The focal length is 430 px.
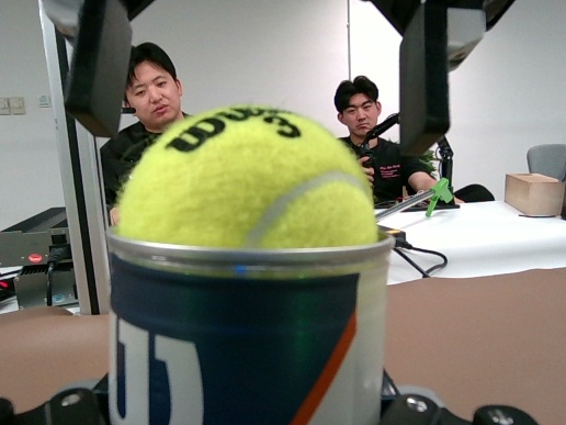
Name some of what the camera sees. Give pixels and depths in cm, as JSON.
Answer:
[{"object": "yellow tennis ball", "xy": [247, 179], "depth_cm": 8.6}]

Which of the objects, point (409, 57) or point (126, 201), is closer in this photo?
point (126, 201)

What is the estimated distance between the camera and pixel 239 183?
0.280ft

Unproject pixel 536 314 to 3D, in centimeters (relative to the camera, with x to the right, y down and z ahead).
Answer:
(32.1, 12.9, 53.2)

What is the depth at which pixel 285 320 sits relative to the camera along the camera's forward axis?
0.083m

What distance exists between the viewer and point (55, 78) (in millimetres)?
494

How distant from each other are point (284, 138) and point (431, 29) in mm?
94

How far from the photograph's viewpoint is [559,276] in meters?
0.660

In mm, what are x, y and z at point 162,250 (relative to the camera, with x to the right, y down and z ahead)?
(-24, 8, 84)

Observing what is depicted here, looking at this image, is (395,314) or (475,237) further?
(475,237)

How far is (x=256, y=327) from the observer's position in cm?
8.2

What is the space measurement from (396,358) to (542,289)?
0.311m

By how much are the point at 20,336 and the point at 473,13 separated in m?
0.568

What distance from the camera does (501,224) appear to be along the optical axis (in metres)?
1.049

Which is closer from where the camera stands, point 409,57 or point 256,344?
point 256,344

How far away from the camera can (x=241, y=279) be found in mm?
81

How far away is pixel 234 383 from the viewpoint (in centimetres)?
8.2

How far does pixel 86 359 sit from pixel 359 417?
438 mm
